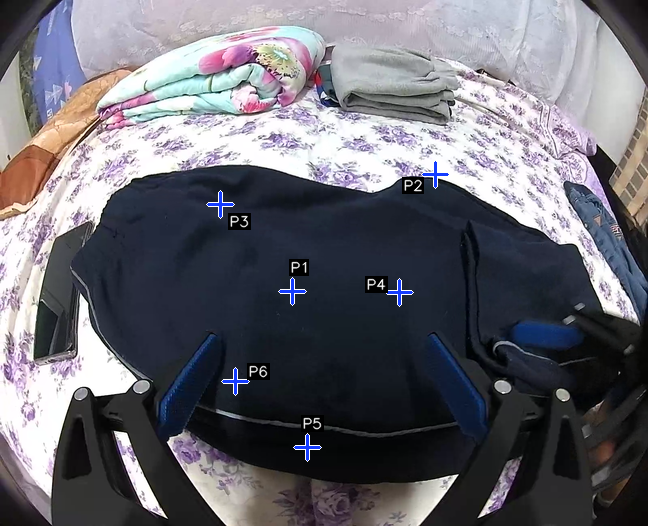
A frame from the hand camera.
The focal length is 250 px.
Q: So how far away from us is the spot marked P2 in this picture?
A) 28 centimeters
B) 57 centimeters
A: A
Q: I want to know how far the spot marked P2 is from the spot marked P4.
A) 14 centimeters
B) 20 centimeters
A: B
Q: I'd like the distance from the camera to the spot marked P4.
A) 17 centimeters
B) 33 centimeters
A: A
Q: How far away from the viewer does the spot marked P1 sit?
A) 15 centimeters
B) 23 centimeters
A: A
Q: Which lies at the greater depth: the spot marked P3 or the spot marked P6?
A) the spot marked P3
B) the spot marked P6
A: A
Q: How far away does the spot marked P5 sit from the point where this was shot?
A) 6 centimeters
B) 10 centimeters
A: B
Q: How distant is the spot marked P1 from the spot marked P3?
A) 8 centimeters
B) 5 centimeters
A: A
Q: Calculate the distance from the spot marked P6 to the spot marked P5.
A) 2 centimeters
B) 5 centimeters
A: B
